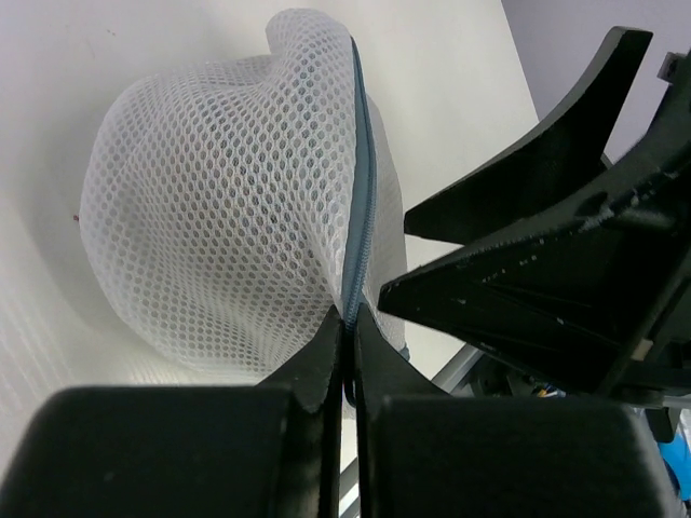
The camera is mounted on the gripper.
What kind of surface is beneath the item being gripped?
A plain, whitish flat surface
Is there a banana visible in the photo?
No
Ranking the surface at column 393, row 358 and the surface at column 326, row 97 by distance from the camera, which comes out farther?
The surface at column 326, row 97
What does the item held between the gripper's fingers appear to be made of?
White mesh fabric
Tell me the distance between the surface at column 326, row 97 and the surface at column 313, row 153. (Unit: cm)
Approximately 2.2 centimetres
